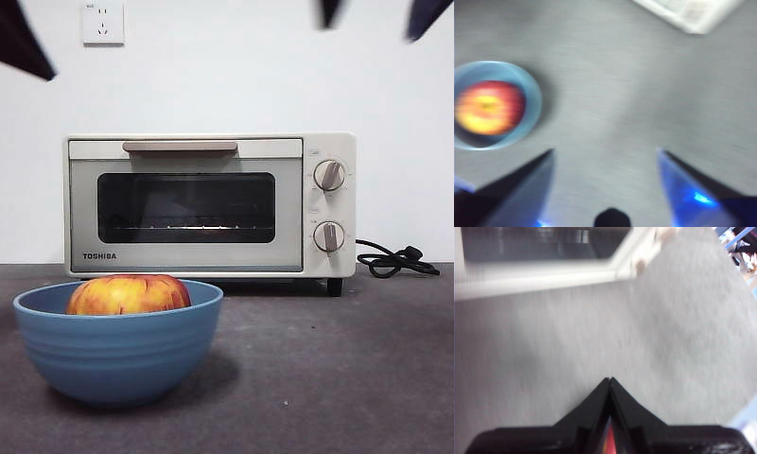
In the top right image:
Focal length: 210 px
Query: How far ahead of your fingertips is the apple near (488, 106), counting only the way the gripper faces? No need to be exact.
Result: 137 mm.
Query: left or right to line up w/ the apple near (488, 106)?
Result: Left.
